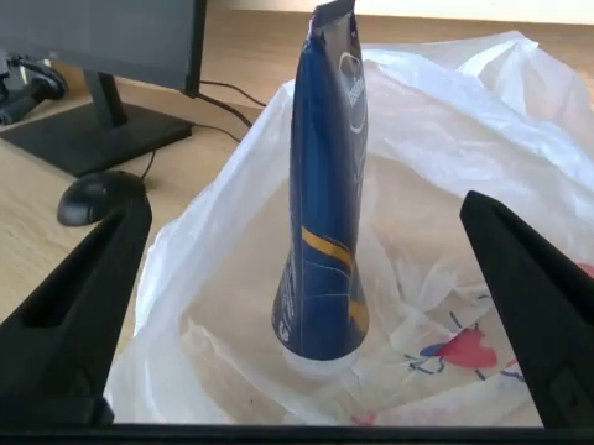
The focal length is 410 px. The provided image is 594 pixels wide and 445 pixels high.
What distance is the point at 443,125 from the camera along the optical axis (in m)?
0.231

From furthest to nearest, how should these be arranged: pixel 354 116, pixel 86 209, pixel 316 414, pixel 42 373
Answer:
1. pixel 86 209
2. pixel 316 414
3. pixel 354 116
4. pixel 42 373

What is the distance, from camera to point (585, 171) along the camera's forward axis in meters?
0.211

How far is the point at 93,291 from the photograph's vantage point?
8.2 centimetres

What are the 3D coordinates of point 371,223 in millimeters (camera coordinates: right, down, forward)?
(59, 1, 332)

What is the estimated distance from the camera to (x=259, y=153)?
22.7 cm

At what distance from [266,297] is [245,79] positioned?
17.06 inches

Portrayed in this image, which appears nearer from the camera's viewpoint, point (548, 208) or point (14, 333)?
point (14, 333)

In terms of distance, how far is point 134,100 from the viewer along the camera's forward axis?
65.7 centimetres

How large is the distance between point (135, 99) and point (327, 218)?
2.002 feet

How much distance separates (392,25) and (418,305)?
340mm

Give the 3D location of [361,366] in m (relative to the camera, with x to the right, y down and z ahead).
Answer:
(0.036, 0.082, 0.232)

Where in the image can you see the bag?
(479, 136)

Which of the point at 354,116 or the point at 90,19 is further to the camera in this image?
the point at 90,19

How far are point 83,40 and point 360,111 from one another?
1.369 feet

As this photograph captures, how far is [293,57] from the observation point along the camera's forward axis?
0.558m

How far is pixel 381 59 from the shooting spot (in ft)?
0.769

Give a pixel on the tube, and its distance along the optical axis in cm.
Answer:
[326, 210], 15.8 cm

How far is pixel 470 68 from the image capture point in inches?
10.41
